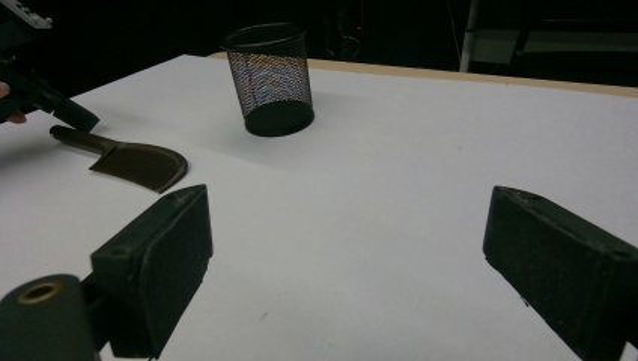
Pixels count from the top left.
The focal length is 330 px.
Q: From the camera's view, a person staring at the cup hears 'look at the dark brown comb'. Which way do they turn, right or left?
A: left
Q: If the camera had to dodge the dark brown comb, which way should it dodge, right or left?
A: right
